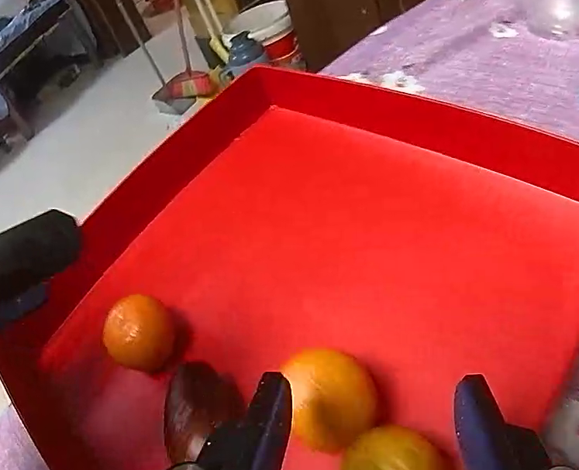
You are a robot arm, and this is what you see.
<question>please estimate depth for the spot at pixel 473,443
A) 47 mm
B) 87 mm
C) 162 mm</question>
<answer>B</answer>
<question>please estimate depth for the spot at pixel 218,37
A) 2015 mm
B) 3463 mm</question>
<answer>A</answer>
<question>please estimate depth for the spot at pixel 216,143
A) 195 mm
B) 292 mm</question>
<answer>B</answer>
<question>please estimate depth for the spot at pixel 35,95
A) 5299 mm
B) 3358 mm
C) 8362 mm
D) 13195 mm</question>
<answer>B</answer>
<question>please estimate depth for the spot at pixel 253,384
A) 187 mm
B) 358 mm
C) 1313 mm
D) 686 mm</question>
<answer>A</answer>
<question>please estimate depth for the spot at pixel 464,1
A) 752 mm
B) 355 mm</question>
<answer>B</answer>
